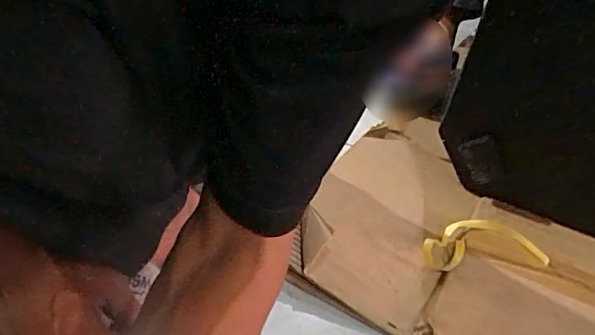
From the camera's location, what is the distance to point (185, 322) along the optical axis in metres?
0.251

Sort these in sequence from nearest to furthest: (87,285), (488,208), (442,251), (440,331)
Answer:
(87,285) < (440,331) < (442,251) < (488,208)

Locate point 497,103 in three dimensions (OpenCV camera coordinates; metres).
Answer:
(0.226, -0.073, 0.608)

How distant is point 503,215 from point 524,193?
0.117ft

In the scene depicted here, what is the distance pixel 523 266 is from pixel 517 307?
66 mm

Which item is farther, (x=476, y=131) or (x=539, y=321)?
(x=476, y=131)

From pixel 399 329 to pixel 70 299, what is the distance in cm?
28.7

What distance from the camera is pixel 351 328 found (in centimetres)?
44.1

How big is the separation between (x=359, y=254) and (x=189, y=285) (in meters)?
0.257

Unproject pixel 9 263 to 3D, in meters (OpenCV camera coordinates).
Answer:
(-0.201, 0.067, 0.303)

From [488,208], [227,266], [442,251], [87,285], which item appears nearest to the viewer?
[227,266]

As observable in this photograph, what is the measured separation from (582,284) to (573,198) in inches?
4.31

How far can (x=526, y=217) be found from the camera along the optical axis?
606 millimetres

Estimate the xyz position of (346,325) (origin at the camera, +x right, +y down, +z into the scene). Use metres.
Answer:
(0.042, 0.144, 0.443)

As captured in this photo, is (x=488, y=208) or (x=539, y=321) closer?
(x=539, y=321)

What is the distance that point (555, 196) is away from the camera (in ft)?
1.977

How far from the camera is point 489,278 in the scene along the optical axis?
506mm

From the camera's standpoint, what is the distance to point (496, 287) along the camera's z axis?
1.637ft

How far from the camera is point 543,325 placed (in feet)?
1.541

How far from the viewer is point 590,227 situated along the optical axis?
1.929 feet

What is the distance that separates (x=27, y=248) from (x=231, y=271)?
0.158m

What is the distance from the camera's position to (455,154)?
629mm

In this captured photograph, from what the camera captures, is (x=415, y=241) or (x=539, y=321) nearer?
(x=539, y=321)
